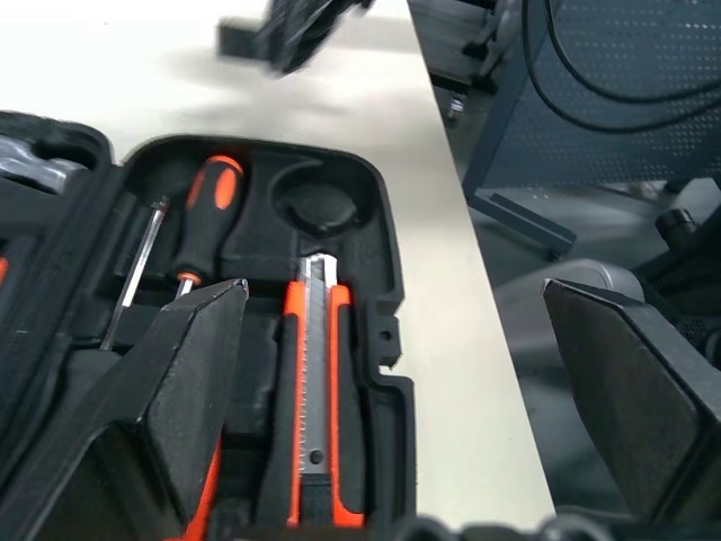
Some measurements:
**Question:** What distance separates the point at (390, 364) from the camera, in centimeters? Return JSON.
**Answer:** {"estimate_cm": 18.3}

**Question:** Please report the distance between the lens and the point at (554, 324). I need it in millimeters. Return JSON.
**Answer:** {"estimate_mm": 102}

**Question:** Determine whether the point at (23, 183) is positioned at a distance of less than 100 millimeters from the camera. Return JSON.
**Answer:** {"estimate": false}

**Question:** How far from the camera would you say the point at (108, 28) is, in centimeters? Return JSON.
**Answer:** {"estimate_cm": 34.2}

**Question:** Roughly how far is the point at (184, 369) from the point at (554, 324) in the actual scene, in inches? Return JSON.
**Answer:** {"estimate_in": 3.1}

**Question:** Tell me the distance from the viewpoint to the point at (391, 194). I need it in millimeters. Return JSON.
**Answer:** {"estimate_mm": 279}

